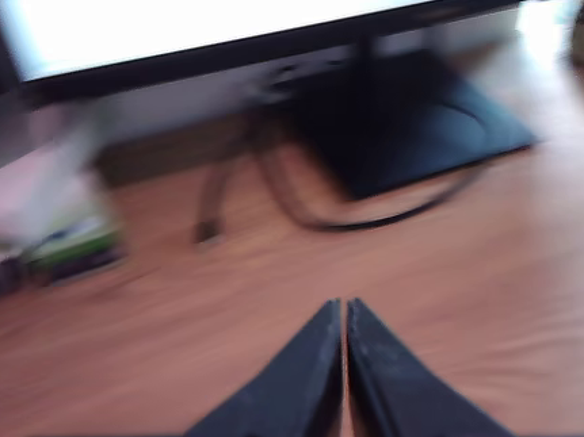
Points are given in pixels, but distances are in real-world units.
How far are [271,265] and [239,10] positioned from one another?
162 millimetres

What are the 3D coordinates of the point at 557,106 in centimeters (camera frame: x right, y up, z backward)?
(23.9, 10.1, -53.9)

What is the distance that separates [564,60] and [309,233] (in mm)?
362

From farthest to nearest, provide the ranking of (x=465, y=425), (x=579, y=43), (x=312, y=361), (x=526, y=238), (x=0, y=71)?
(x=579, y=43) → (x=526, y=238) → (x=0, y=71) → (x=312, y=361) → (x=465, y=425)

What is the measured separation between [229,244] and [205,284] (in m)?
0.038

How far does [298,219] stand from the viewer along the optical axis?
0.435 metres

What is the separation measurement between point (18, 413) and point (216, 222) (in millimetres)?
168

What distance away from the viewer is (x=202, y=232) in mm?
427

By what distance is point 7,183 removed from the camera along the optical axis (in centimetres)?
36.9

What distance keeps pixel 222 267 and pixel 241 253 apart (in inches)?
0.64

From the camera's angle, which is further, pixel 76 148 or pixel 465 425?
pixel 76 148

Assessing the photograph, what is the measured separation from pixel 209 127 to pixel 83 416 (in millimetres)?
274

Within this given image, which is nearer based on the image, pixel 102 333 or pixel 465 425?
pixel 465 425

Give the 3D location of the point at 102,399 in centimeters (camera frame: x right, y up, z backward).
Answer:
(-9.8, -9.4, -33.1)

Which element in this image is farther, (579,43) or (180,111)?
(579,43)

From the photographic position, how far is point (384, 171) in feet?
1.517

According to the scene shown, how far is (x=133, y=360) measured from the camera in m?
0.350

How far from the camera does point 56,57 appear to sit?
34.3 cm

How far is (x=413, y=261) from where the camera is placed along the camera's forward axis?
399 millimetres

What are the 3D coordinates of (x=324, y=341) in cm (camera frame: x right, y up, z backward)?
(0.6, -2.2, -11.1)

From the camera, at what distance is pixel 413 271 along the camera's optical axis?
1.290ft

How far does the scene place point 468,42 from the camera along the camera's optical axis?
628 millimetres

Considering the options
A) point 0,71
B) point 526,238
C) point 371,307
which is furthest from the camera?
point 526,238
